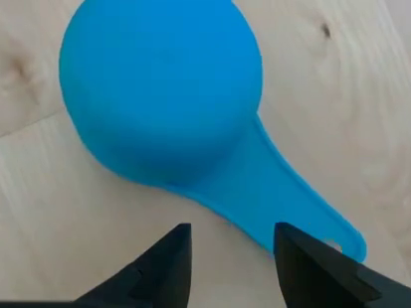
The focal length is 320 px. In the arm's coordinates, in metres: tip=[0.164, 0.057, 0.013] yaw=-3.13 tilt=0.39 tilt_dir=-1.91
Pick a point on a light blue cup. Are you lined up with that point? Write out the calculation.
Light blue cup: at (164, 99)
Where the gripper would land: (219, 226)
Gap right in the picture ≈ -0.024 m
Gap up in the picture ≈ 0.041 m
Picture right, in the arm's axes = (cos(yaw), sin(yaw)) = (cos(-3.13), sin(-3.13)) = (-1.000, -0.012)
Picture up, in the arm's axes = (-sin(yaw), cos(yaw)) = (0.012, -1.000)
Move = gap right × picture right + gap up × picture up = -0.024 × (-1.000, -0.012) + 0.041 × (0.012, -1.000) = (0.024, -0.041) m
New position = tip + move = (0.164, 0.057) + (0.024, -0.041) = (0.188, 0.016) m
Distance to move = √(0.024² + (-0.041)²) = 0.048 m
Lined up (within 0.02 m)? 0.048 ≥ 0.02, so no
